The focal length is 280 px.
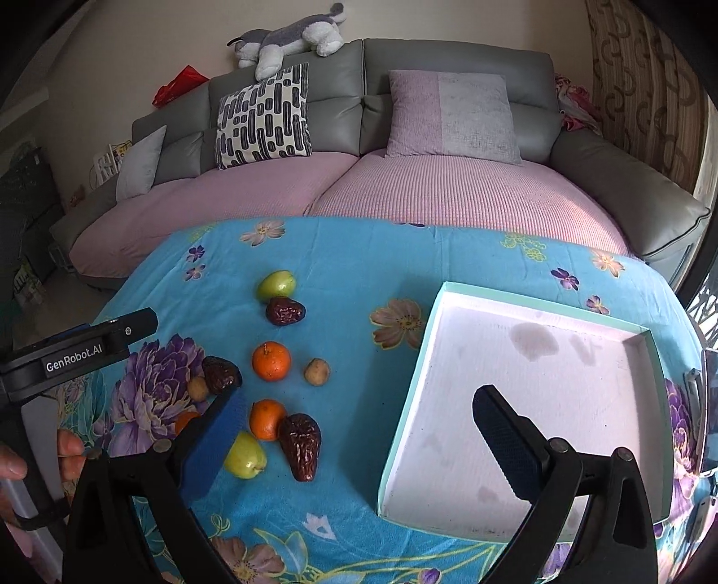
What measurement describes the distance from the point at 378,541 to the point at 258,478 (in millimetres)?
108

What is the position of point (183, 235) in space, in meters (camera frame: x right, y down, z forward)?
(-0.392, -0.166, 0.515)

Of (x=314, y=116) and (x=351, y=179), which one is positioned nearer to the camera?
(x=351, y=179)

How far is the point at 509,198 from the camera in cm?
47.5

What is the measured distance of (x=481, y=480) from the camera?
0.543ft

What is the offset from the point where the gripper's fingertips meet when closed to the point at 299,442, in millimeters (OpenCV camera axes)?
(-45, 64, 58)

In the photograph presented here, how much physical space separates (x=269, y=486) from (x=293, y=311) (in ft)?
0.600

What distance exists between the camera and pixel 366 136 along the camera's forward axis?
87.1 cm

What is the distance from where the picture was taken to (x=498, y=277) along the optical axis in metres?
0.322

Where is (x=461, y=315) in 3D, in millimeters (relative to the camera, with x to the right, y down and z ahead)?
(112, 7, 283)

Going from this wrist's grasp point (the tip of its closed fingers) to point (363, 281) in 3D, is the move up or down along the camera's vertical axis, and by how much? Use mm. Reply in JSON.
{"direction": "up", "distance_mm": 71}

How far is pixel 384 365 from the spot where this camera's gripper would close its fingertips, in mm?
130

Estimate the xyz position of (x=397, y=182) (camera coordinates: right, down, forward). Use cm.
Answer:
(9.0, -28.7, 57.1)

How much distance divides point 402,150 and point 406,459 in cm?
76.8

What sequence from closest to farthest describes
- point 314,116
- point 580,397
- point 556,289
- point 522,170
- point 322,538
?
point 322,538 → point 580,397 → point 556,289 → point 522,170 → point 314,116

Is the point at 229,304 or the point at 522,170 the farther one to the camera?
the point at 522,170

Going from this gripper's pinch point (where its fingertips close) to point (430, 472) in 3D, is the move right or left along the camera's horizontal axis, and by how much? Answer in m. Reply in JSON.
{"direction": "right", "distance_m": 0.055}

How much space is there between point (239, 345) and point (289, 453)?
0.149 metres

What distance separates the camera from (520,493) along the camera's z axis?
2.43 inches

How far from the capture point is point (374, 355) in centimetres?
26.7

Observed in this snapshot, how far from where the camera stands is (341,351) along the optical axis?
0.274 metres

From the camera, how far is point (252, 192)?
0.654 metres

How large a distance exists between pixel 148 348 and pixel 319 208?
1.421 feet

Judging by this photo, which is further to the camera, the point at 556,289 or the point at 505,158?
the point at 505,158

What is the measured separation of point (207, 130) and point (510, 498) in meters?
1.596

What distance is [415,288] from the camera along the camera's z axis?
0.328 metres

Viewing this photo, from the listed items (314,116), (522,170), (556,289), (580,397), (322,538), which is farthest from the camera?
(314,116)
